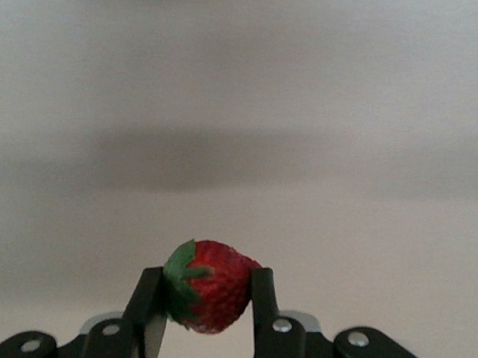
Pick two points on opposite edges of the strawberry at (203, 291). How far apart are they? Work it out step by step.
Actual size ≈ 3.0 cm
Edge pixels: (193, 330), (218, 242)
Size in the image = sqrt((218 - 193)^2 + (330 - 242)^2) = 91 px
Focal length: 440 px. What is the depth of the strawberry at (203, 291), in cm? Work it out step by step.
Depth = focal length * actual size / size in the image = 440 * 3.0 / 91 = 14.5 cm
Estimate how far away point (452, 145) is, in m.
0.239
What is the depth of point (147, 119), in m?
0.254
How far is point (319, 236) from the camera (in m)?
0.274
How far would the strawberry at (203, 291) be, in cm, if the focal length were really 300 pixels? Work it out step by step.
Depth = focal length * actual size / size in the image = 300 * 3.0 / 91 = 9.9 cm
